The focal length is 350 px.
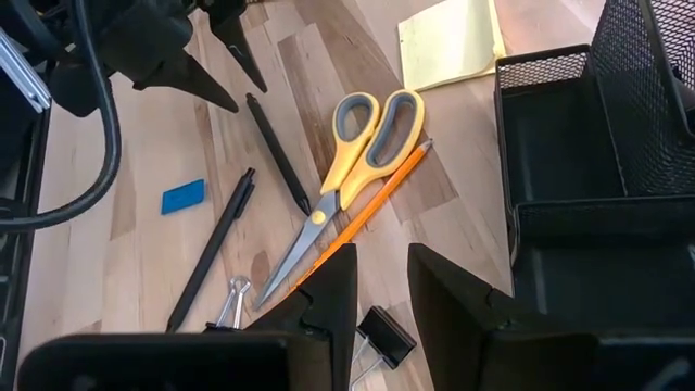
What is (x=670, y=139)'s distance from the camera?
129mm

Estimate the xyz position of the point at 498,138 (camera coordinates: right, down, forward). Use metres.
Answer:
(0.098, -0.039, 0.236)

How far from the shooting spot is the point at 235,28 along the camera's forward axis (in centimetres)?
25.7

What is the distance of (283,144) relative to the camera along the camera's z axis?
297 mm

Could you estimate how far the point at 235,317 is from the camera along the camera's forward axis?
25.1cm

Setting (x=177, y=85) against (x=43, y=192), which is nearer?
(x=177, y=85)

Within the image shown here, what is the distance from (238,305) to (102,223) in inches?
7.27

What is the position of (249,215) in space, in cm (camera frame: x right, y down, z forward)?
(-8.4, 1.6, 28.2)

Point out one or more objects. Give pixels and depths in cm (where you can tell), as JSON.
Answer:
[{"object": "blue block", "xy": [182, 196], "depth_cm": 30.9}, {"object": "black mesh organizer", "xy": [592, 163]}, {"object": "orange pencil", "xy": [364, 212], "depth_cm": 24.5}, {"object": "black clip", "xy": [382, 333], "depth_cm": 20.9}]

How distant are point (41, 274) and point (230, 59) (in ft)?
0.914

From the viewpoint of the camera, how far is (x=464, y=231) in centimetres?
22.2

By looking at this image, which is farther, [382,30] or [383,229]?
[382,30]

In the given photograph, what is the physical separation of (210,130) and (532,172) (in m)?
0.278

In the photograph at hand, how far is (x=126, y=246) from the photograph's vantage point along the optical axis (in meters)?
0.313

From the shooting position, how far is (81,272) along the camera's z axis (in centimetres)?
31.8

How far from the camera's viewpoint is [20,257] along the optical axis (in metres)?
0.355

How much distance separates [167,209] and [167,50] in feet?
0.474

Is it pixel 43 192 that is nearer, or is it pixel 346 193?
pixel 346 193
